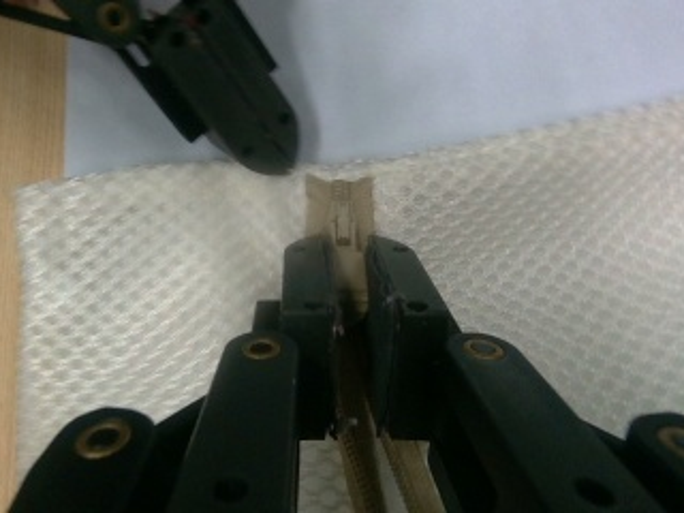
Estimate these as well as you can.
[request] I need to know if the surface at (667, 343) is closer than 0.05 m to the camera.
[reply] No
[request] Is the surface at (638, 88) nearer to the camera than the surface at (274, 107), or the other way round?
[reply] The surface at (274, 107)
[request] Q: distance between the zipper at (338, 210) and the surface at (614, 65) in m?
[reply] 0.097 m
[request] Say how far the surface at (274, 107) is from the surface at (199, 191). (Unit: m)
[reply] 0.034 m
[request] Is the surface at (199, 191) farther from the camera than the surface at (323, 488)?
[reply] Yes
